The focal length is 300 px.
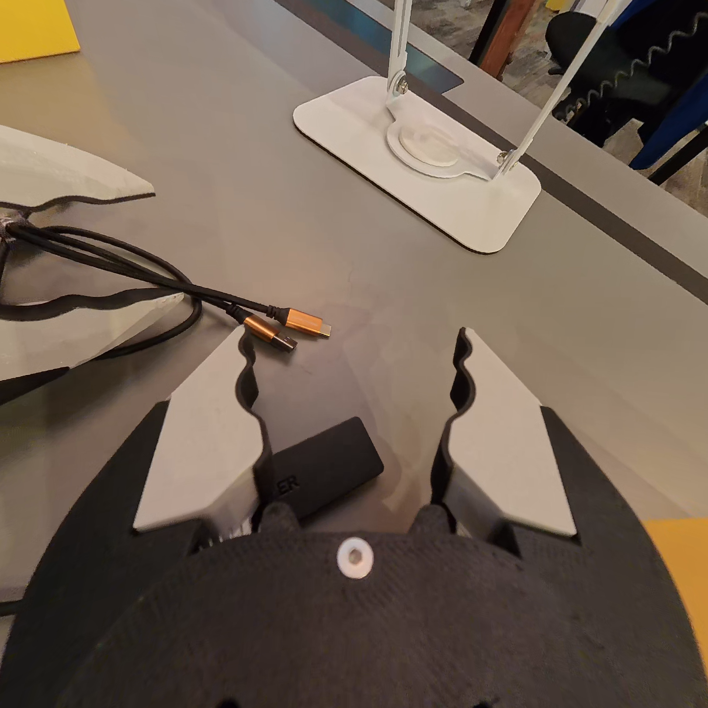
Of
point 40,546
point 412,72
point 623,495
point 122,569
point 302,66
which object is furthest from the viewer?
point 412,72

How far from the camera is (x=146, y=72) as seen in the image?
0.250m

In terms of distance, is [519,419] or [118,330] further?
[118,330]

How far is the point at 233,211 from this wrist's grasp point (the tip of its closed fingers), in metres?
0.133

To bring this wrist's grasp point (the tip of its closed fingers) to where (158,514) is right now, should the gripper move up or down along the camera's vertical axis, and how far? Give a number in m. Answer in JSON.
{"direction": "down", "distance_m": 0.047}

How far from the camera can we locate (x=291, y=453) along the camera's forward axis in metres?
0.140

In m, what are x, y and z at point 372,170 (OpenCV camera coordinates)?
(0.017, -0.160, 0.259)

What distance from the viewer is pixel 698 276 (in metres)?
0.315

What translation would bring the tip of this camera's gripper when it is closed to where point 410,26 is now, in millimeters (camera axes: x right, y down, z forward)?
(81, -458, 277)

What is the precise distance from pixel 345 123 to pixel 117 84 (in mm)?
186

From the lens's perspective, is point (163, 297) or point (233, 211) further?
point (233, 211)

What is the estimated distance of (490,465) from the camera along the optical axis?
2.74 inches

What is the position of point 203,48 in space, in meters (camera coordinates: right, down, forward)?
(-0.145, -0.293, 0.285)

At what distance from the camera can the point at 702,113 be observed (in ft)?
3.962

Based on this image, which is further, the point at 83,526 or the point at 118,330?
the point at 118,330

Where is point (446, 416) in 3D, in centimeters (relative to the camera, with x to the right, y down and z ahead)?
(5.5, 3.7, 17.8)

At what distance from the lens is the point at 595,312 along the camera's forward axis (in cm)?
25.1

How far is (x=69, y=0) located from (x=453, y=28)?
344.3 centimetres

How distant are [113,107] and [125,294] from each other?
0.656 feet

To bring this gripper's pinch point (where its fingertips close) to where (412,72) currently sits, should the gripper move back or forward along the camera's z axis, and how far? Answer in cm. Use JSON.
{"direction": "forward", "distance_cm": 21.7}

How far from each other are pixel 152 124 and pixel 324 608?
31.7cm

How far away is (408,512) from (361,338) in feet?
0.329

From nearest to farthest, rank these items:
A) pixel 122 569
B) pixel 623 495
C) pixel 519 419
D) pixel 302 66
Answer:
pixel 122 569, pixel 519 419, pixel 623 495, pixel 302 66

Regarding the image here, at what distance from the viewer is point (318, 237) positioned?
0.217 m

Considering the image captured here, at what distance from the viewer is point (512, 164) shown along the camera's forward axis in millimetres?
274

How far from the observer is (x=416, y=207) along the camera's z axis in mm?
251

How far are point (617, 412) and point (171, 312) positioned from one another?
0.980 ft
